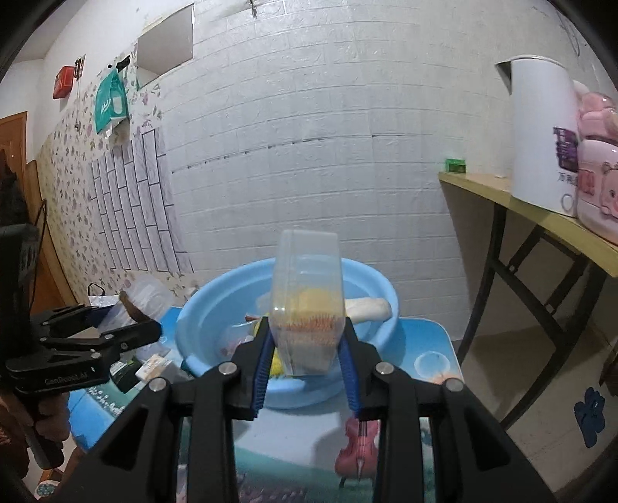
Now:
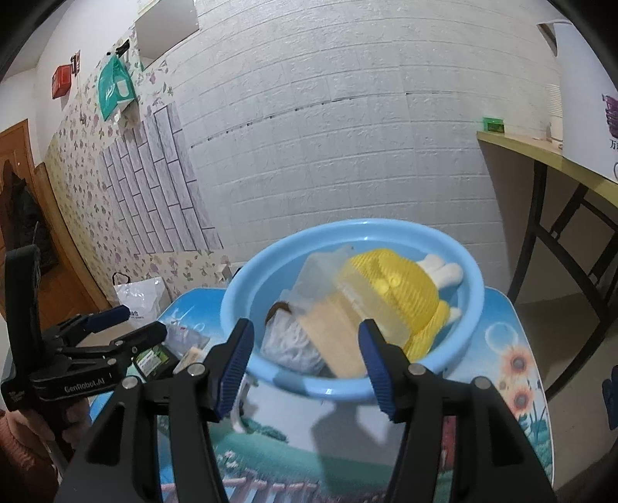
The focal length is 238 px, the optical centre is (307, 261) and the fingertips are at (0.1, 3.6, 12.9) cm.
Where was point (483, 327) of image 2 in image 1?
[412, 356]
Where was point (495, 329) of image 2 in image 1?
[426, 357]
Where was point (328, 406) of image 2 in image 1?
[266, 413]
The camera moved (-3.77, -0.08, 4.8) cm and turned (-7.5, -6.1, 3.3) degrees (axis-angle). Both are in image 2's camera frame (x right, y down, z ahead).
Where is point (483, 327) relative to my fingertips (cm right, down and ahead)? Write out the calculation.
Same point in image 1: (412, 356)
Lens distortion: too large to triangulate
Depth: about 22.3 cm
Right of the camera: about 21.6 cm
Down from the camera: about 8.2 cm
Offset = (right, down, depth) - fingertips = (21.6, 8.2, 22.3) - (0.1, 3.6, 12.9) = (21.5, 4.6, 9.4) cm
Between the fingers? no
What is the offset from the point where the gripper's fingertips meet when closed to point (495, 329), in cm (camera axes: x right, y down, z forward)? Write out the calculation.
Same point in image 1: (426, 357)
Lens distortion: too large to triangulate
Depth: about 21.4 cm
Right of the camera: about 23.1 cm
Down from the camera: about 8.3 cm
Offset = (right, down, depth) - fingertips = (23.1, 8.3, 21.4) - (0.1, 3.6, 12.9) = (23.0, 4.7, 8.5) cm
Between the fingers? no
